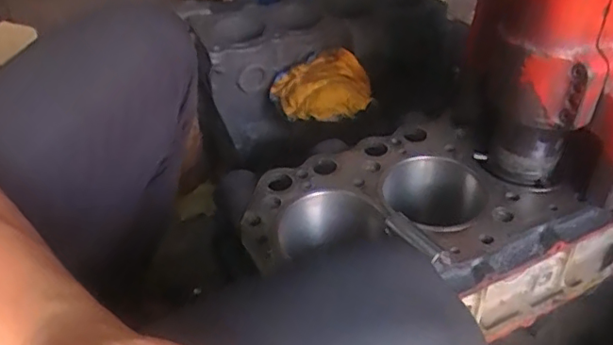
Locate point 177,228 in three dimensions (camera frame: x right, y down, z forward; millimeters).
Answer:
(-199, 87, 886)

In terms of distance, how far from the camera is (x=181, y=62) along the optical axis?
54.1cm

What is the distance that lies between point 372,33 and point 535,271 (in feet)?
1.551

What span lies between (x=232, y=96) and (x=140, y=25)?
1.025ft

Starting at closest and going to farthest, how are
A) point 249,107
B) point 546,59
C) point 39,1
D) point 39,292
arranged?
point 39,292 < point 546,59 < point 249,107 < point 39,1

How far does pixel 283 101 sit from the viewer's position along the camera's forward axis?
860 millimetres

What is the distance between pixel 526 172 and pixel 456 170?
0.064 meters

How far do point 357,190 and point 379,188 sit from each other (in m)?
0.021

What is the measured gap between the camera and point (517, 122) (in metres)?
0.529

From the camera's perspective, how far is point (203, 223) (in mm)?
972

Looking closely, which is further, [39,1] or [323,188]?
[39,1]

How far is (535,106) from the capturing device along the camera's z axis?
0.483 metres

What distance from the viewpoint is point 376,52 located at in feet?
2.862

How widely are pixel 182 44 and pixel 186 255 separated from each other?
1.275 ft

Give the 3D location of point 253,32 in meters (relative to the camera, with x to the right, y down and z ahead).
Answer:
(-0.084, -0.220, 0.903)

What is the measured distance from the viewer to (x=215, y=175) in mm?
1049

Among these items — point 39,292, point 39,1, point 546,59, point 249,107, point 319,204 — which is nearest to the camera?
point 39,292

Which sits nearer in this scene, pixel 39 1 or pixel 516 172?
pixel 516 172

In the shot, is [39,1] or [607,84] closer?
[607,84]

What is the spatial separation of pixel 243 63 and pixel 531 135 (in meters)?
0.485

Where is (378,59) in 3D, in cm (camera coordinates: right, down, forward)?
(11.0, -17.1, 87.2)

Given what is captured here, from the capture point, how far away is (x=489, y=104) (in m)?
0.563

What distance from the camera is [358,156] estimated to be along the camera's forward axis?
22.81 inches
